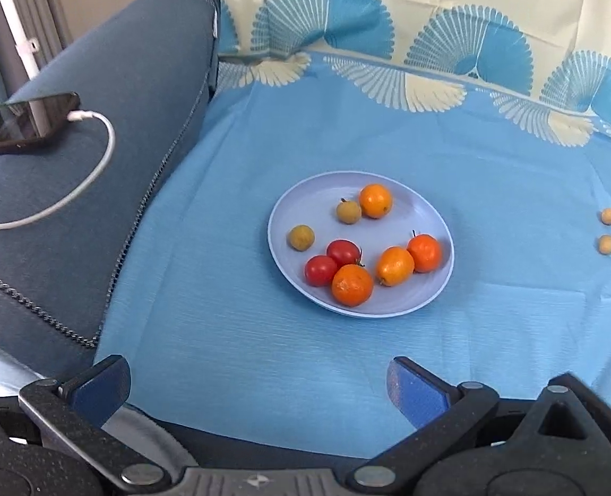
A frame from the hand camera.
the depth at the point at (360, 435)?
I'd say 29.6 centimeters.
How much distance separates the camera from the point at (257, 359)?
Estimated at 33.0 centimeters.
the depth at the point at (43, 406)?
About 7.1 centimeters from the camera.
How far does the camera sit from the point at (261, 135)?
About 53.2 centimeters from the camera.
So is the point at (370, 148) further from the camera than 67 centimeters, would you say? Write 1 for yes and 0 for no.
0
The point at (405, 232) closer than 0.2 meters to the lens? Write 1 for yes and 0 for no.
0
